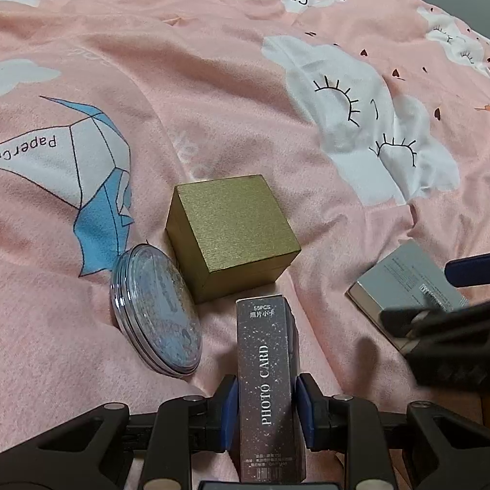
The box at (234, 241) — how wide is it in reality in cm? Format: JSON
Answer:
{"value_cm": 6.7}
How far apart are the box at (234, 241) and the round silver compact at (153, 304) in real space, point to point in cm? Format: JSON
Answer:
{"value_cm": 5.7}
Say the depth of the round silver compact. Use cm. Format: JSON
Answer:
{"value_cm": 16.2}
